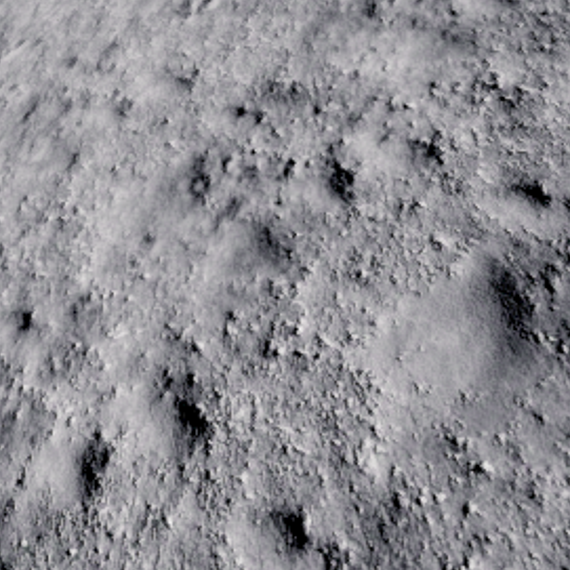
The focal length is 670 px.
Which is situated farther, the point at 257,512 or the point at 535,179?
the point at 535,179

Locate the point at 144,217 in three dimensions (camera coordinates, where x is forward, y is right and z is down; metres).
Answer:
(8.47, -1.85, -0.89)

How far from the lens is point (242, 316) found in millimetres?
7110

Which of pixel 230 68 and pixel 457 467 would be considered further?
pixel 230 68

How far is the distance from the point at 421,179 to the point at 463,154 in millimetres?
578

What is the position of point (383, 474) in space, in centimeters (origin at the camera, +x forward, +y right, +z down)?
(577, 74, 149)

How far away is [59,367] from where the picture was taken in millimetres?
7269

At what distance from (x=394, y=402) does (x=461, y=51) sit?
5.24 meters

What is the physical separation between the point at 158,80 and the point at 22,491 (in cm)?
664

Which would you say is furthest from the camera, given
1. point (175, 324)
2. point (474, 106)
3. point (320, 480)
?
point (474, 106)

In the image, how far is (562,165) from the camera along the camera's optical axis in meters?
7.42

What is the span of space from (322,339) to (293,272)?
946 mm

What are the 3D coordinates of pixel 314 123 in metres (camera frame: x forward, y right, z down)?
(8.86, 0.35, -2.17)

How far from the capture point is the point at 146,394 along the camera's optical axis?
6777 mm

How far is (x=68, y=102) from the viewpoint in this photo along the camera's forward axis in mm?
10679

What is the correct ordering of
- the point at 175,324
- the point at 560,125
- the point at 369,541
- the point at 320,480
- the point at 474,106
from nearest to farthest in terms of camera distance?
the point at 369,541
the point at 320,480
the point at 175,324
the point at 560,125
the point at 474,106

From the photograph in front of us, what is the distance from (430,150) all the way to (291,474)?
4125mm

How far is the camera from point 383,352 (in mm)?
6470

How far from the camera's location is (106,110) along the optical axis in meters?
10.2

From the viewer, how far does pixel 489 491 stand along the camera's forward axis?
18.0 ft

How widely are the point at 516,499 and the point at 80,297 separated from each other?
4976 millimetres

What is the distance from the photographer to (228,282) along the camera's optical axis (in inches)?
293

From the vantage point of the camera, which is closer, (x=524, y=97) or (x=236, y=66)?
(x=524, y=97)
